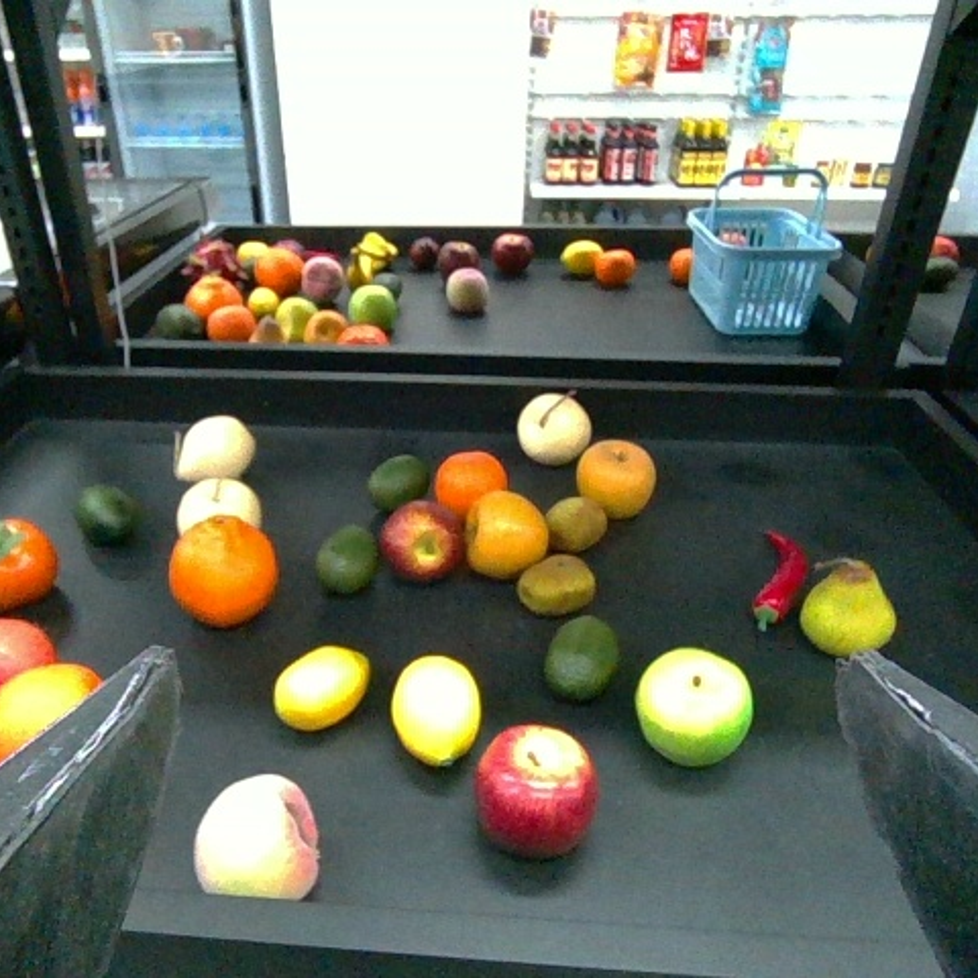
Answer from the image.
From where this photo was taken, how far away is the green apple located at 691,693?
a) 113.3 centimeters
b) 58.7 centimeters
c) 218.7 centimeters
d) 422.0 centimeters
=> b
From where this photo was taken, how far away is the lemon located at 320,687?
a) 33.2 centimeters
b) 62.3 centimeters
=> b
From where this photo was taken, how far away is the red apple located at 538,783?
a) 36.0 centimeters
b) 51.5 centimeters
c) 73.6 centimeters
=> b
